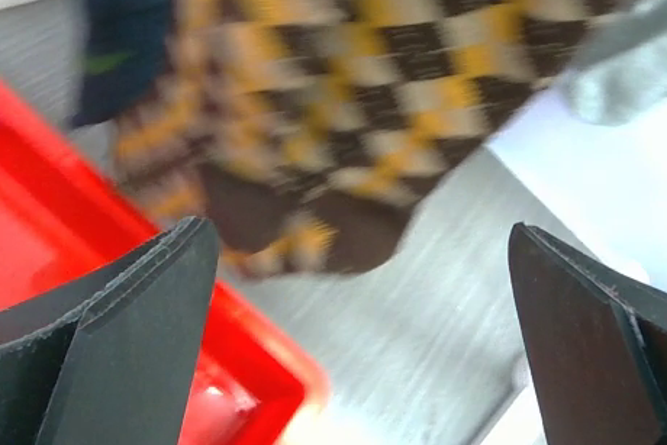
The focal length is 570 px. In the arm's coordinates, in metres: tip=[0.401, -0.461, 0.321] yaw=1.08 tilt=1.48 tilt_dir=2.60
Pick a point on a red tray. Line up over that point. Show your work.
Red tray: pixel (44, 219)
Going straight down, the gripper lands at: (178, 419)
Offset right in the image: about -0.114 m
Offset up in the image: about 0.120 m
Image right, in the arm's axes = (cos(yaw), sin(yaw)) = (cos(1.08), sin(1.08)) = (0.471, 0.882)
Image up, in the arm's axes = (-sin(yaw), cos(yaw)) = (-0.882, 0.471)
Move = offset right * image right + offset up * image up = -0.114 * (0.471, 0.882) + 0.120 * (-0.882, 0.471) = (-0.160, -0.044) m
New position = tip + move = (0.401, -0.461) + (-0.160, -0.044) = (0.241, -0.505) m
Distance to move = sqrt((-0.160)^2 + (-0.044)^2) = 0.166 m
Lined up to begin with (within 0.02 m)? 0.166 >= 0.02, so no
